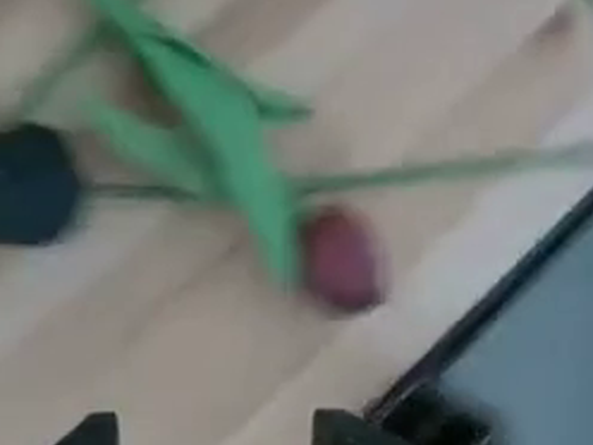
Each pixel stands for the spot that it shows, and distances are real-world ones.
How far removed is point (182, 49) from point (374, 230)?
0.402 ft

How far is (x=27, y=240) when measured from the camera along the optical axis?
21.5cm

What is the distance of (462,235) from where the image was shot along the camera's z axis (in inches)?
14.10

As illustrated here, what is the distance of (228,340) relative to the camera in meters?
0.289

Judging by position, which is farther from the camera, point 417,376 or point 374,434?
point 417,376

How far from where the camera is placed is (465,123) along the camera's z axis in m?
0.343

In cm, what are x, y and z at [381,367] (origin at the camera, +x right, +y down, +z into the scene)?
(3.6, 6.3, 34.5)

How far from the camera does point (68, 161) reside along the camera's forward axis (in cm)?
21.6

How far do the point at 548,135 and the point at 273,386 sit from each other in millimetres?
172

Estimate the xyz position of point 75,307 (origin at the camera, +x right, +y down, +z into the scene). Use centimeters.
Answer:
(-7.3, 2.8, 24.7)

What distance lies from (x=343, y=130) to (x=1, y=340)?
0.148 m

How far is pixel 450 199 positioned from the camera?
348 millimetres

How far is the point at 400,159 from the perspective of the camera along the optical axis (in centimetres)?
32.4

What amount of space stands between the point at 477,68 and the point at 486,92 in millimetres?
12

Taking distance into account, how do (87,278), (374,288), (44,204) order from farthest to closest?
(374,288), (87,278), (44,204)

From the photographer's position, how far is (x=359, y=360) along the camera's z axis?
33.6 cm

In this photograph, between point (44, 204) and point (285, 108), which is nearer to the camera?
point (44, 204)

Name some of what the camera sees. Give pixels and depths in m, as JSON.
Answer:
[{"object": "dark bud", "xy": [8, 185], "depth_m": 0.200}]
